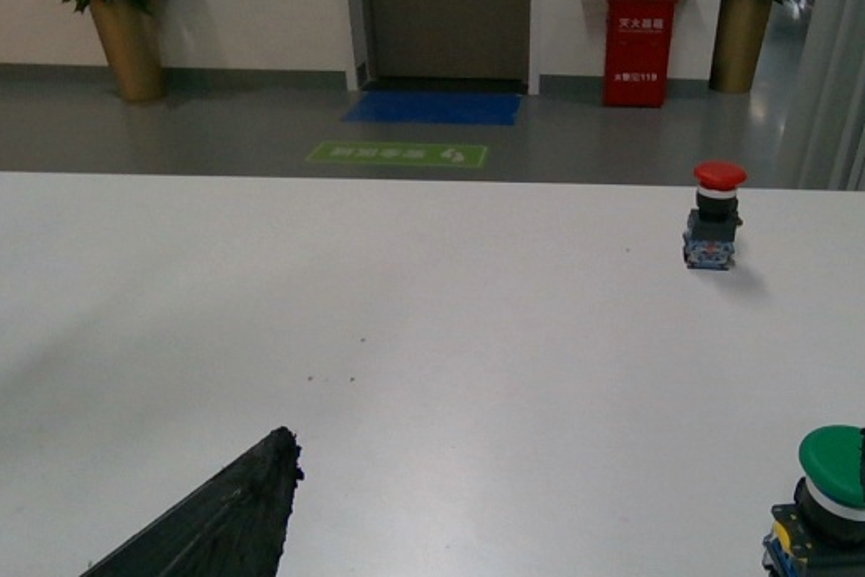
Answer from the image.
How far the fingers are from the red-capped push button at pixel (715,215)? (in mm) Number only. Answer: 424
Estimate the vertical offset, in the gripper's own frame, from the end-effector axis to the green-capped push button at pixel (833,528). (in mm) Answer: down: 119
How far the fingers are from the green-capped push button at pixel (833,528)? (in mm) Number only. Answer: 182
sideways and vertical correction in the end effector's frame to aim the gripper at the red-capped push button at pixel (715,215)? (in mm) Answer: right: 138, down: 123
